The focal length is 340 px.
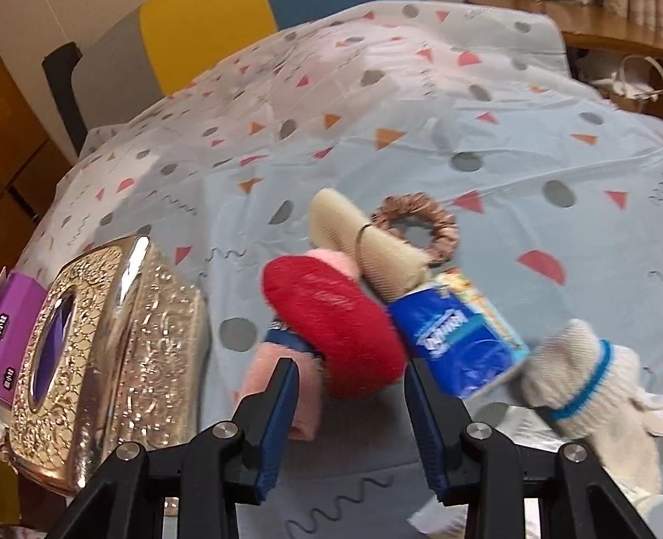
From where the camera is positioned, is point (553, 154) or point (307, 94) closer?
point (553, 154)

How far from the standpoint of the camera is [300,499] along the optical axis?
16.0 cm

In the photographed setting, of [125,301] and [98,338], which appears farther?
[125,301]

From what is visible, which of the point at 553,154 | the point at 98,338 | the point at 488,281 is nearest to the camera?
the point at 98,338

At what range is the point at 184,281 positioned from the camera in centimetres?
23.0

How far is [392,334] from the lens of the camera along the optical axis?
0.561ft

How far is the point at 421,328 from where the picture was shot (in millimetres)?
178

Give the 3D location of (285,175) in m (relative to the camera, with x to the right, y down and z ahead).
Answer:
(-0.050, -0.100, 0.345)

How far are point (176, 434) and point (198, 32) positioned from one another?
92.7cm

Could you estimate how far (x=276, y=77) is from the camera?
0.504 m

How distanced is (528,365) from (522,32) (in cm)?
60.7

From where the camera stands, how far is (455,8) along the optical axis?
0.453m

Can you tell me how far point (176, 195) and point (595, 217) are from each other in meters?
0.461

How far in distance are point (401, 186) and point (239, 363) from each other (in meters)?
0.198

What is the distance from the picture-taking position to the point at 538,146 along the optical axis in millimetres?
272

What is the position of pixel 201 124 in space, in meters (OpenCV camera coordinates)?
(-0.263, -0.289, 0.589)

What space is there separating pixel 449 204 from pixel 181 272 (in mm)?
259

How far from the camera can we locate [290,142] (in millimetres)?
403

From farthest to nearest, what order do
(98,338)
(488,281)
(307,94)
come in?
1. (307,94)
2. (488,281)
3. (98,338)

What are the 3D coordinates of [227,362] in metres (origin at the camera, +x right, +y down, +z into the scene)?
(-0.075, 0.066, 0.225)

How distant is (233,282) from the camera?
10.87 inches

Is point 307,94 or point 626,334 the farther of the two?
point 307,94

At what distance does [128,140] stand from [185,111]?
0.151 m
